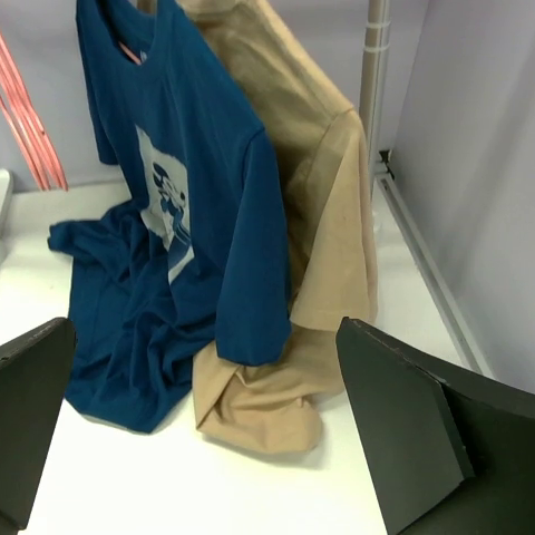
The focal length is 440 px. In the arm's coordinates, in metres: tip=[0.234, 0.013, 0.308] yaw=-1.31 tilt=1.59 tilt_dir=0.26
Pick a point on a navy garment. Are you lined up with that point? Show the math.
Navy garment: pixel (181, 270)
Going straight down, the gripper lands at: (244, 529)
Error right in the image ~ -0.060 m
Error up in the image ~ 0.264 m
Image right, in the arm's axes = (cos(yaw), sin(yaw)) = (cos(-1.31), sin(-1.31)) = (0.258, -0.966)
Image up, in the arm's axes = (-sin(yaw), cos(yaw)) = (0.966, 0.258)
Move = error right * image right + error up * image up = -0.060 * (0.258, -0.966) + 0.264 * (0.966, 0.258) = (0.240, 0.126) m
Goal = tip + move = (0.234, 0.013) + (0.240, 0.126) = (0.474, 0.139) m
Length of the move = sqrt(0.240**2 + 0.126**2) = 0.271 m
Lined up (within 0.02 m)? 0.271 >= 0.02, so no
